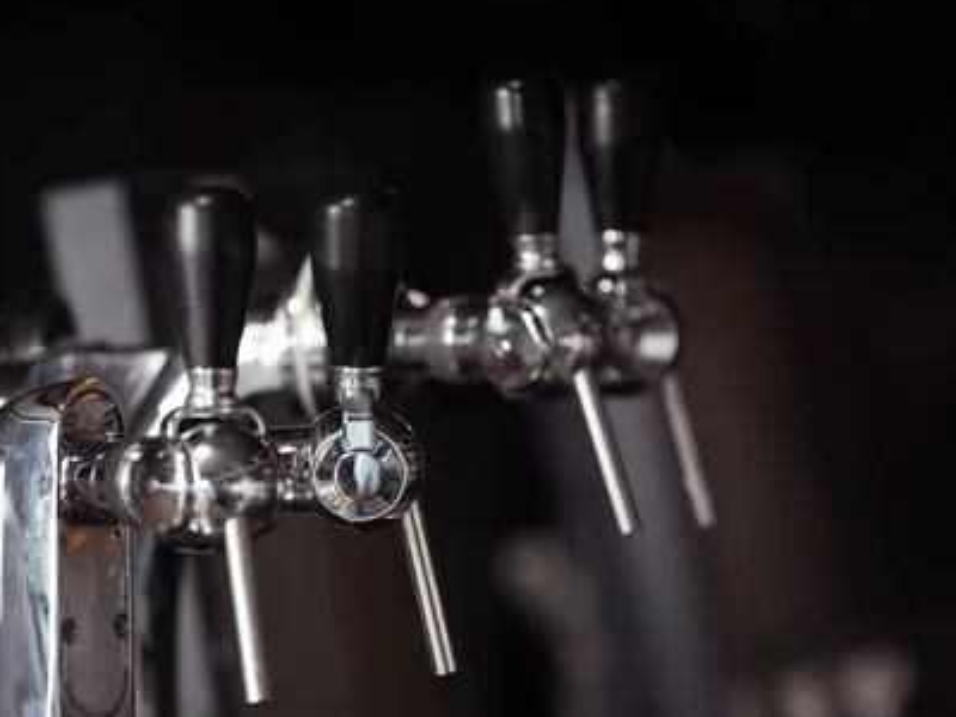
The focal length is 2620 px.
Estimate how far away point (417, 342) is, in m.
1.269
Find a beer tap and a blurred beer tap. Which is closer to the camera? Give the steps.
Beer tap: at (235, 445), depth ≈ 108.0 cm
Blurred beer tap: at (543, 268), depth ≈ 126.1 cm
Depths: 108.0 < 126.1
Closer: beer tap
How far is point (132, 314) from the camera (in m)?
1.425
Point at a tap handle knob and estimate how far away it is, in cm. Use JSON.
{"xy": [211, 271], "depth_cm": 109.2}
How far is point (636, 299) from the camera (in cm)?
130.5
